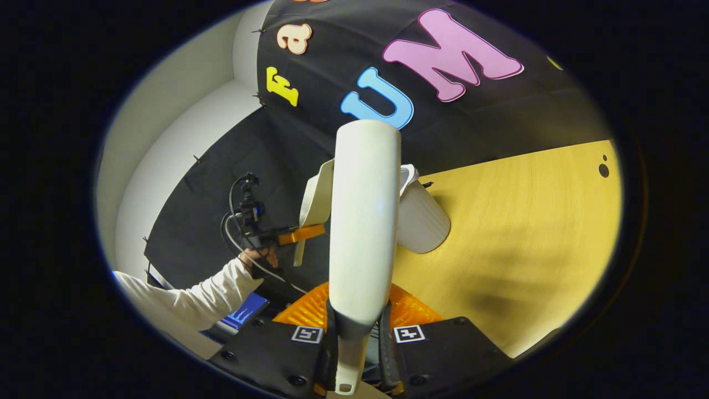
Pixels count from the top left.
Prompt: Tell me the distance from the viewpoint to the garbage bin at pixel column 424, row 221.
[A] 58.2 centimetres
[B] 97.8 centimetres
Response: [A]

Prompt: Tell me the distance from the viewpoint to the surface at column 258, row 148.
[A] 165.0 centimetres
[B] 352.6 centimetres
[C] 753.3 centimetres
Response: [A]

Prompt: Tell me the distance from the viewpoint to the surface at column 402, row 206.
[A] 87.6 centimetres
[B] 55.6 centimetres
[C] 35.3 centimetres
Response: [B]

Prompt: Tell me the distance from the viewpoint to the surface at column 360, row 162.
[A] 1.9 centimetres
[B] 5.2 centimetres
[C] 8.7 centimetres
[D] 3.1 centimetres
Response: [C]

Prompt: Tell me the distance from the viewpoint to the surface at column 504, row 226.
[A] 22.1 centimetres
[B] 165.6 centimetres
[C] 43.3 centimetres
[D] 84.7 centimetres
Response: [C]

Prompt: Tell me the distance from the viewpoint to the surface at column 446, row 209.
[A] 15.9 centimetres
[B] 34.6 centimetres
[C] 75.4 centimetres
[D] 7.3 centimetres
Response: [C]

